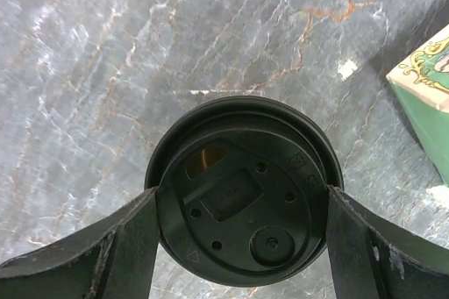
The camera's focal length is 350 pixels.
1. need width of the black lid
~7.9cm
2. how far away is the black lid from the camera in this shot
~13.9cm
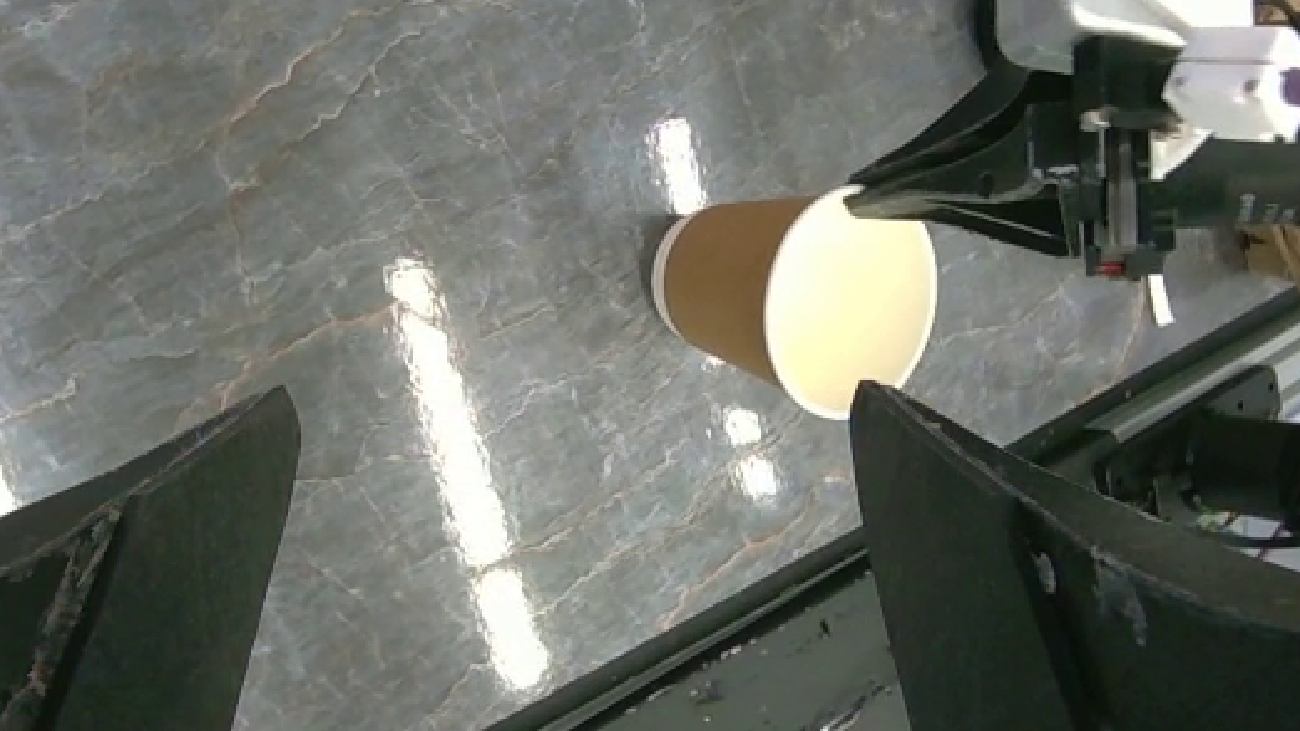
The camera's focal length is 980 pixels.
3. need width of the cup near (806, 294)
~7.7cm
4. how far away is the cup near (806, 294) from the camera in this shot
~40.9cm
